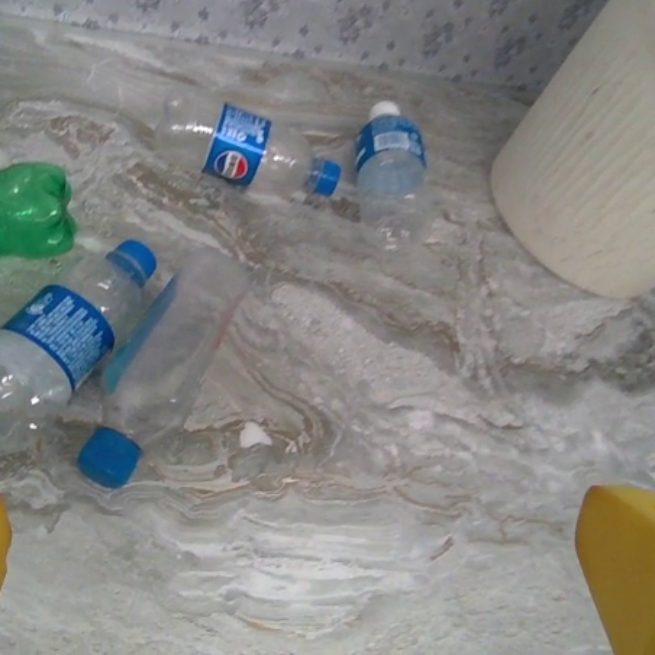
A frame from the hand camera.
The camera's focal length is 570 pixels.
Which way would a fan aimed from the white-capped bottle at pixel x=391, y=163 at the Pepsi bottle at pixel x=247, y=155 push the air, right or left as seen by the camera?
Left.
From the wrist camera's view, on which side of the gripper, right or left, could another object sit without sharing the white-capped bottle at pixel x=391, y=163's side?
Left.
If y coordinates were measured upward from the bottom edge of the photo, which of the blue-labelled bottle at pixel x=51, y=344 or the white-capped bottle at pixel x=391, y=163 would have the larger y?
The white-capped bottle.
When the blue-labelled bottle at pixel x=51, y=344 is spotted before the Pepsi bottle at pixel x=247, y=155 during a straight side-to-side glance across the photo, toward which side, left or right, is the glance moving?
Right.
Poking the blue-labelled bottle at pixel x=51, y=344 so it moves away from the image's vertical centre line: left or right side?
Right.
Using top-left origin pixel coordinates, which of the white-capped bottle at pixel x=391, y=163 or the blue-labelled bottle at pixel x=51, y=344 has the maximum vertical coordinate?
The blue-labelled bottle.
